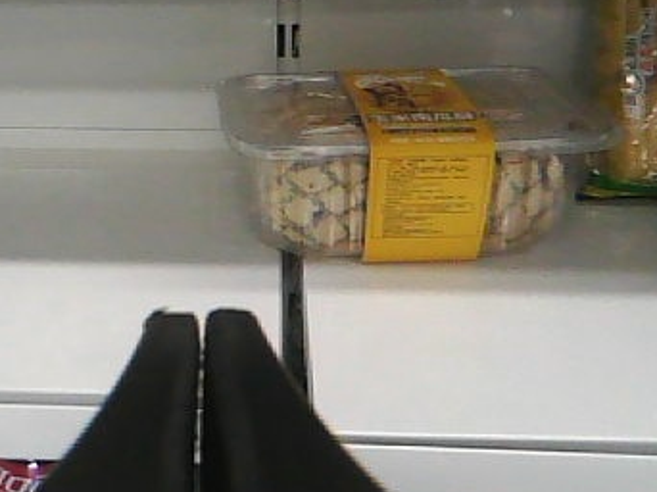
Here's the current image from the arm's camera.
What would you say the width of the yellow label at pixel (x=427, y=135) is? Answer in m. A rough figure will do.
0.07
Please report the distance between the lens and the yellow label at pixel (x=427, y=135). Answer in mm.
558
